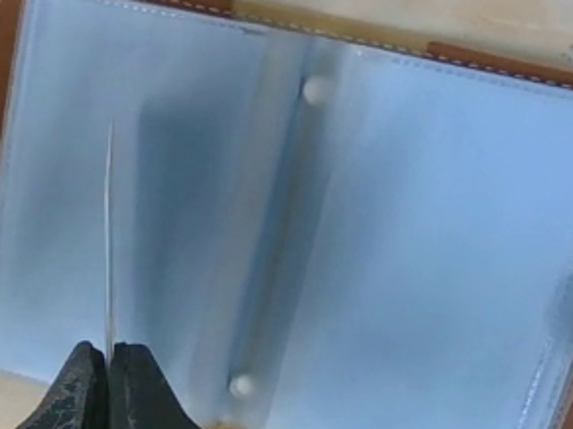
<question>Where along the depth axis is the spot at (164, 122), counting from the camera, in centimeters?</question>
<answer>18.9 centimeters.</answer>
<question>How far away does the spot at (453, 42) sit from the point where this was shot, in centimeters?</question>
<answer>19.1 centimeters.</answer>
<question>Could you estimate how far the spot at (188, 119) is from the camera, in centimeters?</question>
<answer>18.9 centimeters.</answer>
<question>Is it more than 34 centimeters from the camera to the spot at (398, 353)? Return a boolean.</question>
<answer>False</answer>
